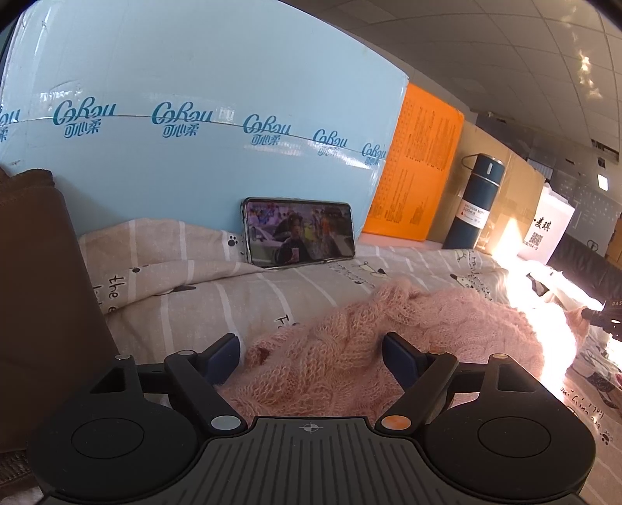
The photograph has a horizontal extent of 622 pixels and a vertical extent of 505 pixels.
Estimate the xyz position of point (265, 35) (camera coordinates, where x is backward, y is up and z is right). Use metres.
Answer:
(-0.194, 0.205, -0.041)

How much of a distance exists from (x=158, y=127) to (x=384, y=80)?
27.3 cm

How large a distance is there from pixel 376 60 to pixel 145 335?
36.3 cm

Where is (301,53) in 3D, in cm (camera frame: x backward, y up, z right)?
(-22.4, 20.6, -1.0)

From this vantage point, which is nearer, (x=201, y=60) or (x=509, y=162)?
(x=201, y=60)

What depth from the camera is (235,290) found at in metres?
0.215

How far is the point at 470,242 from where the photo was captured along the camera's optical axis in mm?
506

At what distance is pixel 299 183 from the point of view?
304 millimetres

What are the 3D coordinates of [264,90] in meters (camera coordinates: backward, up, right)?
(-0.225, 0.160, -0.043)

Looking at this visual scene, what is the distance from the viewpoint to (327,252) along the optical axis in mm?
336

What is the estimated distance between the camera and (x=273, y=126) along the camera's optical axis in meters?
0.251

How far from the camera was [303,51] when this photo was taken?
0.735ft

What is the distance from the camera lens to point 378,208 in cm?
47.8

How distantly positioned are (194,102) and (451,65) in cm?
448.4

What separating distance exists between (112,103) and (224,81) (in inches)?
3.75

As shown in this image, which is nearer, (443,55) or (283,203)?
(283,203)

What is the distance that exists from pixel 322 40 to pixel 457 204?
42.8 centimetres

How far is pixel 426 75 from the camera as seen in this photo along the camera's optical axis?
3.881m

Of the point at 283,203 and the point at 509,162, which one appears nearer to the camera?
the point at 283,203

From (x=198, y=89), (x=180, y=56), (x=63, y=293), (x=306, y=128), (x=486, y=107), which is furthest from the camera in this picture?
(x=486, y=107)

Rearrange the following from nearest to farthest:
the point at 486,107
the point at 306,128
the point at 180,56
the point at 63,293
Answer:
1. the point at 63,293
2. the point at 180,56
3. the point at 306,128
4. the point at 486,107

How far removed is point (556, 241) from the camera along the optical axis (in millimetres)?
705

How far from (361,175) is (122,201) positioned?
28.2cm
